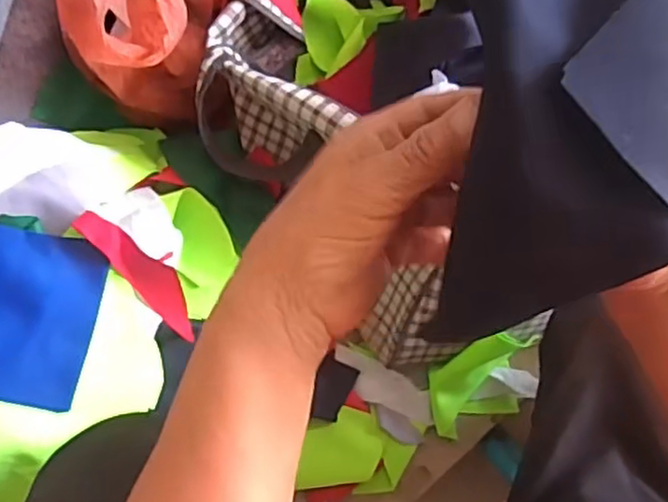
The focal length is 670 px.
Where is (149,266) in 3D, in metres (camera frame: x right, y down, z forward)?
(-0.161, 0.015, 0.594)

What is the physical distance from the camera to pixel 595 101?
0.21 m

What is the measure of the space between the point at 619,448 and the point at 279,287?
320 millimetres

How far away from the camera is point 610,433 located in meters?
0.46

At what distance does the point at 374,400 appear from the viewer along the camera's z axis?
72.6 centimetres

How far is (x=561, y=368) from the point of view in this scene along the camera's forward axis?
1.709ft

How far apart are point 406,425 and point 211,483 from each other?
0.49m

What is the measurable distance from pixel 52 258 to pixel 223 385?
38.2cm

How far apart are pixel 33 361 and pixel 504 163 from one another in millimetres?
458

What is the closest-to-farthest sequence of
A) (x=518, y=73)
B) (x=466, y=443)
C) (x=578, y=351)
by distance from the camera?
(x=518, y=73), (x=578, y=351), (x=466, y=443)

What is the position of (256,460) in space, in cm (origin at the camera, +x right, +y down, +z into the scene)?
(-3.1, 8.6, 27.1)

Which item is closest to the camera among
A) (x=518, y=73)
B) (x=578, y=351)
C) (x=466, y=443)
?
(x=518, y=73)

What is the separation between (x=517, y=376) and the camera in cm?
72.0

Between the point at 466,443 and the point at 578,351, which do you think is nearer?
the point at 578,351

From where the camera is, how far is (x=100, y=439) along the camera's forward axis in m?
0.37

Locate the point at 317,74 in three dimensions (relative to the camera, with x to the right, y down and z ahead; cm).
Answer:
(-1.7, -19.6, 75.5)

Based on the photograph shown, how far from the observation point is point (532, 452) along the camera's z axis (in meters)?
0.48

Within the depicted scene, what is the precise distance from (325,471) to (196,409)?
0.46 meters

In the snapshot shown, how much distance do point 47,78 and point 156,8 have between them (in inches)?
5.94

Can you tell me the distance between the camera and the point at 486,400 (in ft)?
2.41

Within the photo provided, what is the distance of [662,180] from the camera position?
217 millimetres
